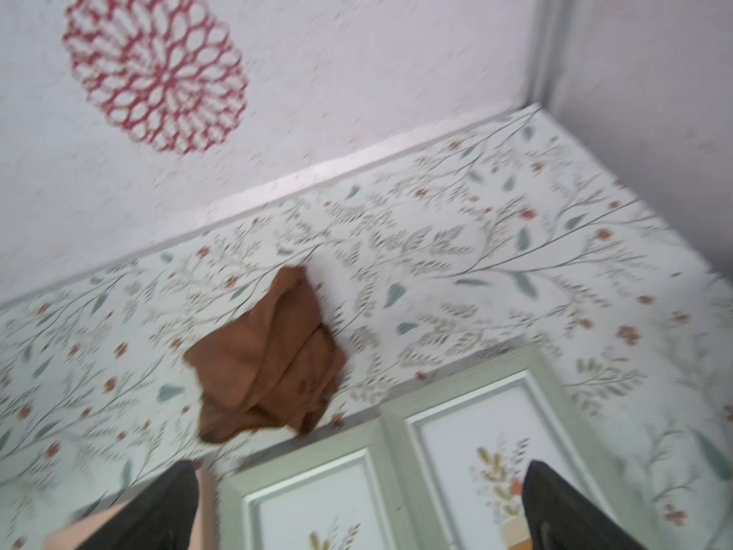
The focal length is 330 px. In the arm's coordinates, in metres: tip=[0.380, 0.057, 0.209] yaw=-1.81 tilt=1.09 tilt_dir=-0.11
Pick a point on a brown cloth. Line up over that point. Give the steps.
Brown cloth: at (270, 361)
Going straight down, the gripper lands at: (422, 519)
Gap right in the image ≈ -0.123 m
Gap up in the image ≈ 0.112 m
Image right, in the arm's axes = (cos(yaw), sin(yaw)) = (cos(-1.81), sin(-1.81)) = (-0.237, -0.972)
Image up, in the arm's axes = (-sin(yaw), cos(yaw)) = (0.972, -0.237)
Move = gap right * image right + gap up * image up = -0.123 * (-0.237, -0.972) + 0.112 * (0.972, -0.237) = (0.138, 0.093) m
Target = tip + move = (0.380, 0.057) + (0.138, 0.093) = (0.518, 0.150) m
Length of the move = sqrt(0.138^2 + 0.093^2) = 0.166 m
Lined up already (within 0.02 m)? 0.166 >= 0.02, so no
